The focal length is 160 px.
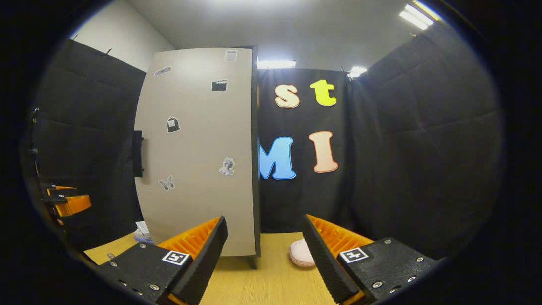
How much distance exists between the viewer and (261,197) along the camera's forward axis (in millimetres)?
875

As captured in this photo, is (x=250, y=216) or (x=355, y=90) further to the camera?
(x=355, y=90)

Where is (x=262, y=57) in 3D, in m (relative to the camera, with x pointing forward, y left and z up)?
(2.276, 0.124, 1.861)

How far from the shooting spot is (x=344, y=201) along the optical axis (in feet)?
2.759

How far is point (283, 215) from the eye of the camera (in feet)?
2.806

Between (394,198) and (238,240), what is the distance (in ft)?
2.302

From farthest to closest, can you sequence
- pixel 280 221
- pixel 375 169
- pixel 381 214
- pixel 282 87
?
pixel 282 87 > pixel 280 221 > pixel 375 169 > pixel 381 214

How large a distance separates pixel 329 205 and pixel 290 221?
25.1 centimetres

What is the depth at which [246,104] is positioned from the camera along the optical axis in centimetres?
38.2

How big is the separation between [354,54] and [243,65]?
2588mm

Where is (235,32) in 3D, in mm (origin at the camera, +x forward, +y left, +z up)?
(1686, 502, 2046)

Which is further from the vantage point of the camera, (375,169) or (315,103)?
(315,103)

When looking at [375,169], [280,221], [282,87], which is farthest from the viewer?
[282,87]

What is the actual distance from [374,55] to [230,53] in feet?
9.038

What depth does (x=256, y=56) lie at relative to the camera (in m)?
0.400

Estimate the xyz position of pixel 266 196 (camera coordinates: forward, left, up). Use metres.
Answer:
(0.877, 0.026, -0.283)

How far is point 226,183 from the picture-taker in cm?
36.1

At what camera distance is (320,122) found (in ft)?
3.138

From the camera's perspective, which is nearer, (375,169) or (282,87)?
(375,169)

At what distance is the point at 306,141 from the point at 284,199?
16.14 inches

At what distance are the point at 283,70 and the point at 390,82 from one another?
0.781 m

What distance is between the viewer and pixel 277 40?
1.839 meters

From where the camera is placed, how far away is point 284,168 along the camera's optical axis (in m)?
0.906
